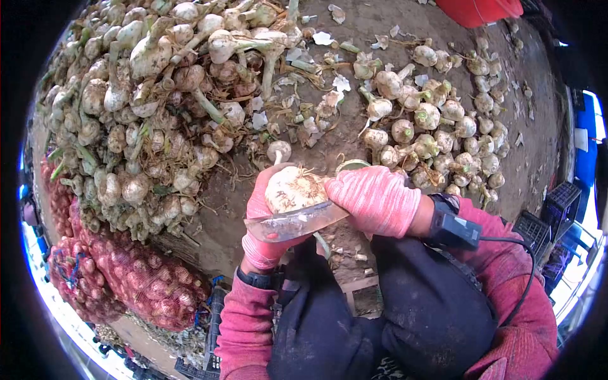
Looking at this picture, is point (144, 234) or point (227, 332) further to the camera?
point (144, 234)

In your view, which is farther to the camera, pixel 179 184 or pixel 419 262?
pixel 179 184

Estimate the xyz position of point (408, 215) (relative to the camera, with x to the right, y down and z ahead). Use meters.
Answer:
(0.104, 0.031, 0.198)

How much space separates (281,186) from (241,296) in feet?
0.497

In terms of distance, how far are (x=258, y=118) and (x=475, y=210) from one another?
1.402 ft

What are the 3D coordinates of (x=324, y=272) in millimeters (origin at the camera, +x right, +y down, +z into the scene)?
(15, 142, 301)

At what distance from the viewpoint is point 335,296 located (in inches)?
10.14

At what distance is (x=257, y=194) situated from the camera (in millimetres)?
216

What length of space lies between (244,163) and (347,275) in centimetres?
44.4

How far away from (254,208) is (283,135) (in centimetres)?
23.8

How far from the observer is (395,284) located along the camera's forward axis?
0.216 metres

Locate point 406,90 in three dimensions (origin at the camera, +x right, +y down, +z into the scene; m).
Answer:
(0.195, -0.206, 0.345)

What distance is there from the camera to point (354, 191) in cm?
19.6

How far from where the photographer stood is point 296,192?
0.198 meters

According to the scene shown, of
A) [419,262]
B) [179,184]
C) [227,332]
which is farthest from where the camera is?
[179,184]

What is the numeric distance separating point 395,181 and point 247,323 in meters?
0.268

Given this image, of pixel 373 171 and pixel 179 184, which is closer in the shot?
pixel 373 171

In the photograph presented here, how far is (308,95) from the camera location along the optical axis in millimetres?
385

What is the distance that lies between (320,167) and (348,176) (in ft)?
0.748

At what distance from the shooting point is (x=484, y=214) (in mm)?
191

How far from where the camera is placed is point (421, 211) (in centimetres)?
20.9

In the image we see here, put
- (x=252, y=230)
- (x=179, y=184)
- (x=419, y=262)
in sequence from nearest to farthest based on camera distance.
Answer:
(x=252, y=230) < (x=419, y=262) < (x=179, y=184)

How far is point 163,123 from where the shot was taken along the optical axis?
26.2cm
